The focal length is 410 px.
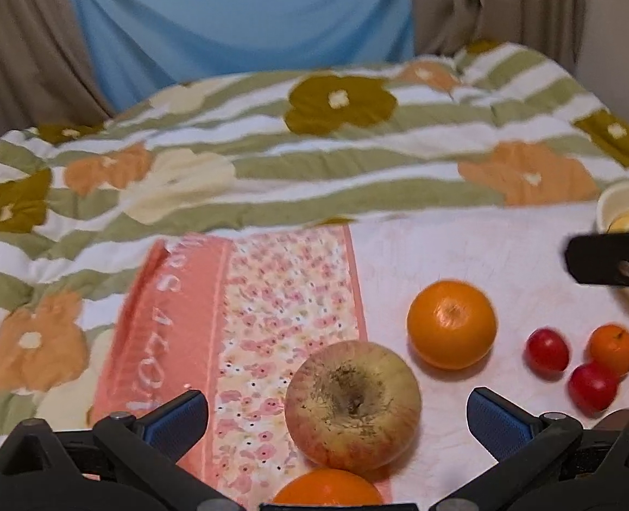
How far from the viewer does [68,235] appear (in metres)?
0.767

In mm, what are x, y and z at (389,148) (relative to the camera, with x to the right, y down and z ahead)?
(147, -217, 787)

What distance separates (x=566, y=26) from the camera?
1075 mm

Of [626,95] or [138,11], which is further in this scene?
[138,11]

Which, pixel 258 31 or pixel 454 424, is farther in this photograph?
pixel 258 31

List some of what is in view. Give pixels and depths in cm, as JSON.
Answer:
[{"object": "apple", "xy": [353, 405], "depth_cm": 18.6}, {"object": "towel", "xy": [247, 314], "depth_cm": 31.0}, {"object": "quilt", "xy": [345, 140], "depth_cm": 82.0}, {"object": "orange", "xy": [451, 325], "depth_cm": 23.4}]

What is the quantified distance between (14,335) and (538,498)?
780 millimetres

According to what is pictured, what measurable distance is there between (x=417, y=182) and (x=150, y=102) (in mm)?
930

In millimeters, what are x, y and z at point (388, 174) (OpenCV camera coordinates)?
(133, -150, 725)

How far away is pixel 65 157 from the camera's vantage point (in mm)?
919

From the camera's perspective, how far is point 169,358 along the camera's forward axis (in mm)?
279

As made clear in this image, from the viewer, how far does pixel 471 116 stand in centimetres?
79.7

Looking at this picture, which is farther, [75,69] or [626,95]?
[75,69]

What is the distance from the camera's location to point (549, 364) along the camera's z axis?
8.75 inches

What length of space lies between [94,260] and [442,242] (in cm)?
65.4

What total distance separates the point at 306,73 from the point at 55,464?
108.2cm

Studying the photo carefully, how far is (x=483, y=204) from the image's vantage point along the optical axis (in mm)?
641

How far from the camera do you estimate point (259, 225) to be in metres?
0.710
